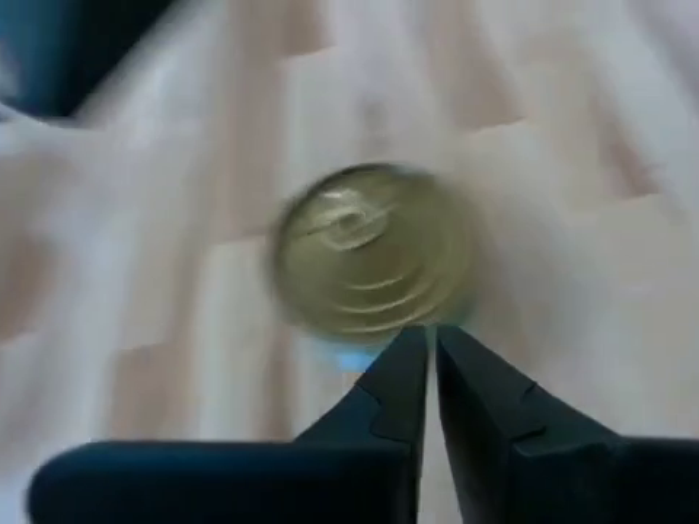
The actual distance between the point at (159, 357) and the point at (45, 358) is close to 5.9 centimetres.
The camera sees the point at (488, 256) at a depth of 21.0 centimetres.
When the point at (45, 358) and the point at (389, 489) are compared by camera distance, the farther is the point at (45, 358).
